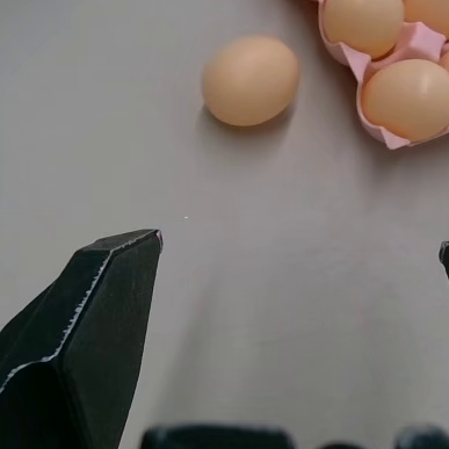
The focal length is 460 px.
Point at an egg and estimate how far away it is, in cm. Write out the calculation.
Location: (251, 77)
Opposite edges: (215, 116), (285, 46)
Size in the image = √((285 - 215)² + (116 - 46)²) = 99 px
Actual size ≈ 4.5 cm
Depth = focal length · actual size / size in the image = 460 · 4.5 / 99 = 20.9 cm
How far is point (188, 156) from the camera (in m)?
0.206
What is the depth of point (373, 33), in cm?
21.1
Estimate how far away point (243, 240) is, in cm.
19.7
